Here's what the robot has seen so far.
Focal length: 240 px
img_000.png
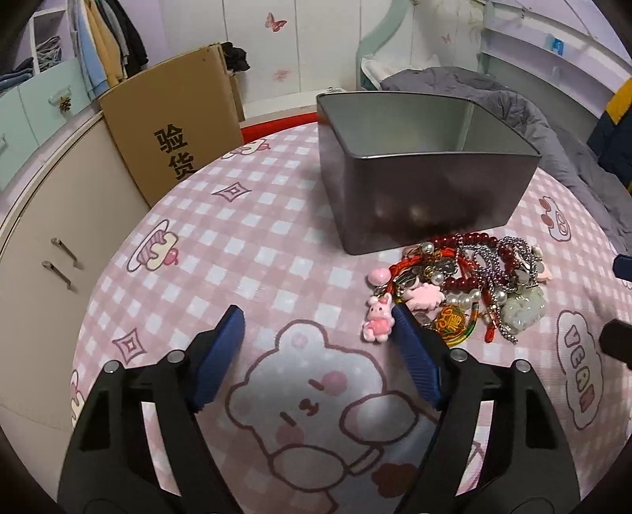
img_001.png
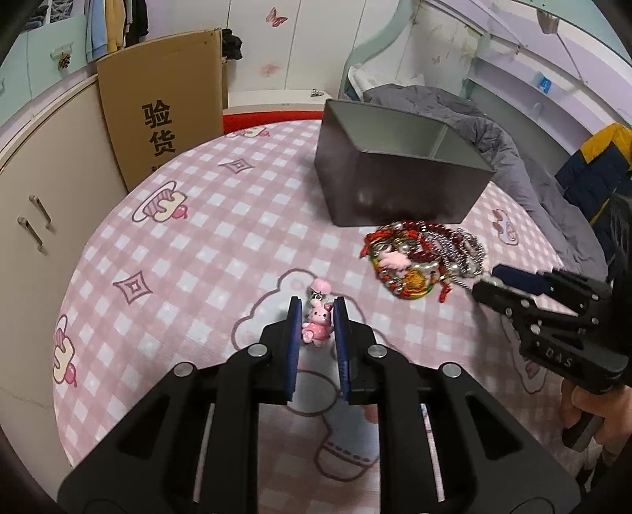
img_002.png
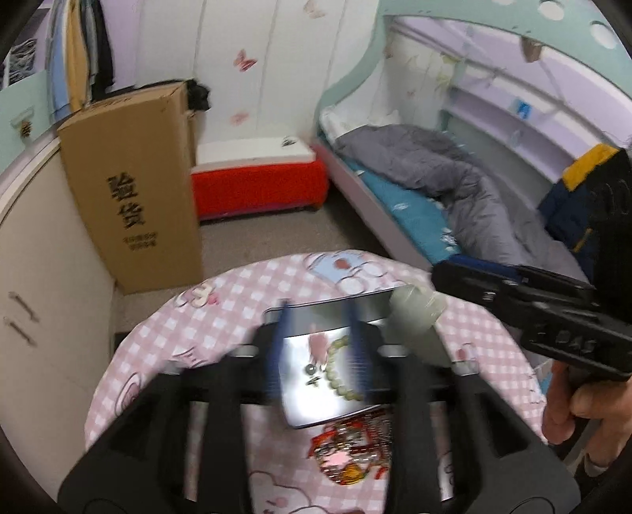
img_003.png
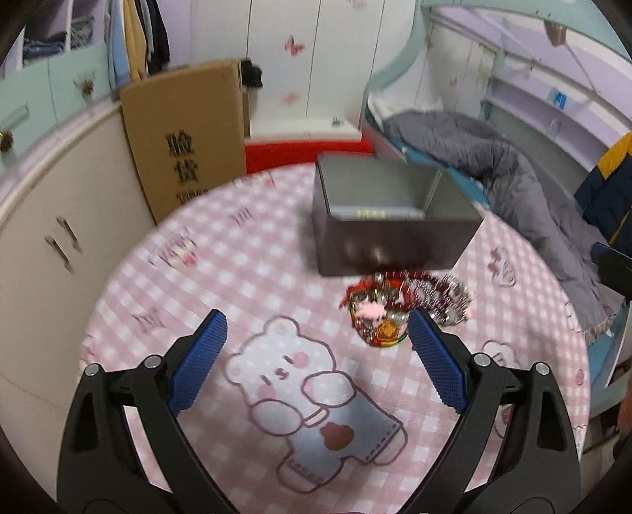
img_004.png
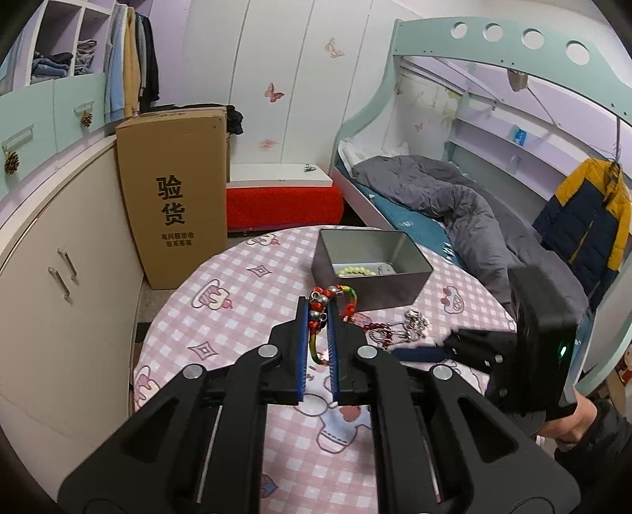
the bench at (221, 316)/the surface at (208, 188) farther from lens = surface at (208, 188)
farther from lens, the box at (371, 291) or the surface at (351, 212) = surface at (351, 212)
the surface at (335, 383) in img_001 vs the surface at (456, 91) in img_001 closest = surface at (335, 383) in img_001
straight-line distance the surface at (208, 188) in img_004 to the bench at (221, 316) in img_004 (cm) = 74.5
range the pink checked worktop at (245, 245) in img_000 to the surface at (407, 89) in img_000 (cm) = 126.6
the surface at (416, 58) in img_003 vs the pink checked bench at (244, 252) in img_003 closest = pink checked bench at (244, 252) in img_003
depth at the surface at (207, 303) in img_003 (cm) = 17.8
